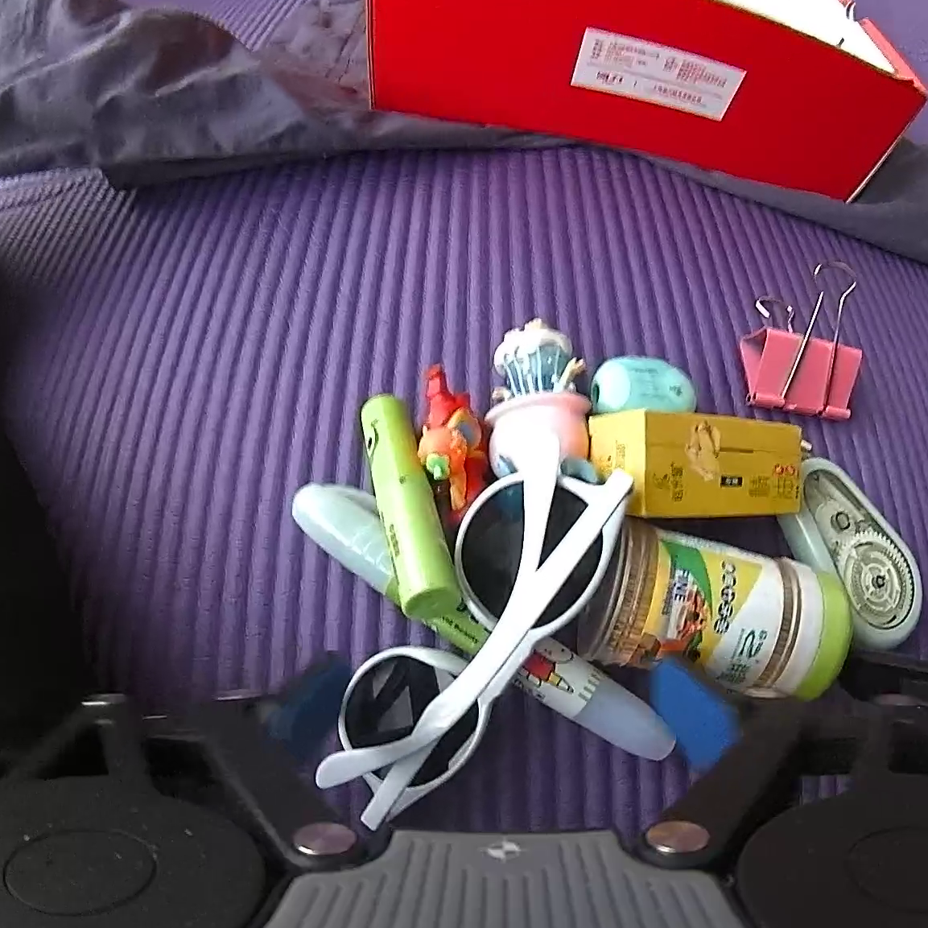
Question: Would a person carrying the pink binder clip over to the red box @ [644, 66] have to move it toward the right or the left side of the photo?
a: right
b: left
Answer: b

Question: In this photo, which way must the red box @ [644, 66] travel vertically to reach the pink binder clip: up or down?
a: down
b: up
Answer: a

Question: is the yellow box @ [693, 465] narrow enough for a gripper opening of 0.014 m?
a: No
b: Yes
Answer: a

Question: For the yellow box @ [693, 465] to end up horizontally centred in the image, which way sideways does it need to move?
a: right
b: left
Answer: b

